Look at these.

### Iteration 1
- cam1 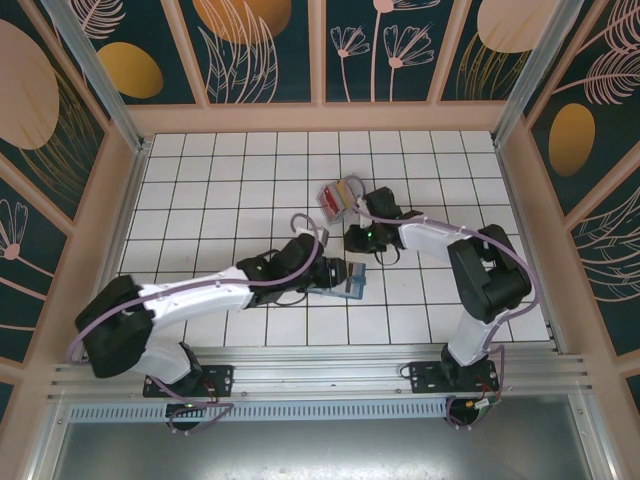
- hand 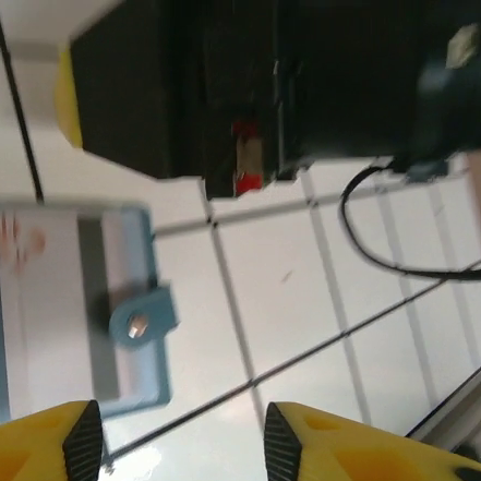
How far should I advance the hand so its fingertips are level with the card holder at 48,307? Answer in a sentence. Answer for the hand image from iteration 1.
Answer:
The axial distance from the jaws to the card holder at 48,307 is 9.2 cm.

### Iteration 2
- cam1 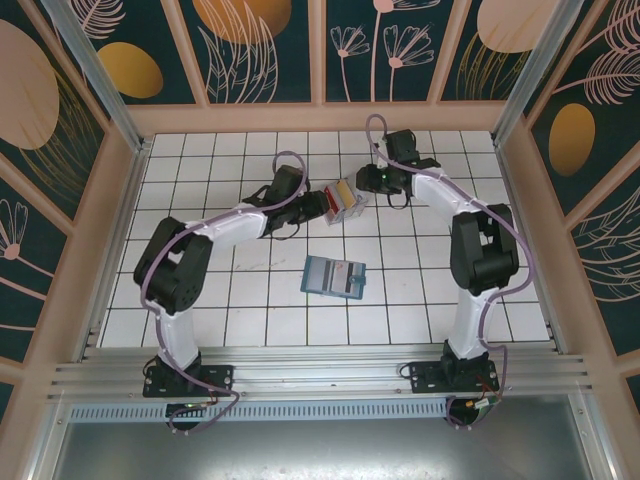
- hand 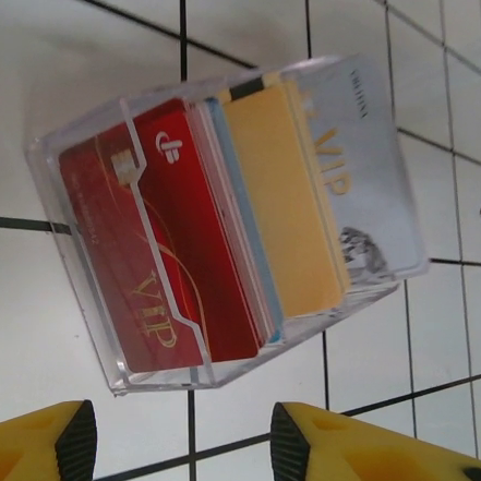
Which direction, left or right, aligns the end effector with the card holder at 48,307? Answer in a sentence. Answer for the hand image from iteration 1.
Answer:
Horizontally, the card holder at 48,307 is offset from the gripper to the left.
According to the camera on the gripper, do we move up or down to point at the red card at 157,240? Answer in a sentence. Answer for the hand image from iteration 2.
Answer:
For the jaws to point directly at the red card at 157,240, the camera frame direction is up.
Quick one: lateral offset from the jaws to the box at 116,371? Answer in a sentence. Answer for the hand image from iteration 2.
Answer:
To be in line with the box at 116,371, the fingertips should slide 2.7 cm to the left.
